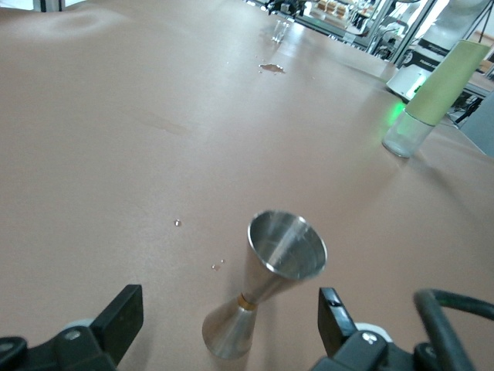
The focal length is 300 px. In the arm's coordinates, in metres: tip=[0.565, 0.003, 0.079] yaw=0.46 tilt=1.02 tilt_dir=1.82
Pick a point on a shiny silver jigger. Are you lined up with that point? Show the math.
Shiny silver jigger: pixel (287, 254)
Spot straight below the gripper: (198, 363)
Offset right in the picture ≈ 0.032 m
Offset up in the picture ≈ 0.031 m
Picture right, in the arm's axes = (cos(yaw), sin(yaw)) = (cos(0.46), sin(0.46)) = (0.896, 0.444)
Picture up, in the arm's axes = (-sin(yaw), cos(yaw)) = (-0.444, 0.896)
Move = offset right × picture right + offset up × picture up = 0.032 × (0.896, 0.444) + 0.031 × (-0.444, 0.896) = (0.015, 0.042) m
Target = tip + move = (0.565, 0.003) + (0.015, 0.042) = (0.580, 0.045) m
Distance to move = √(0.015² + 0.042²) = 0.045 m
Lined up (within 0.02 m)? 0.045 ≥ 0.02, so no
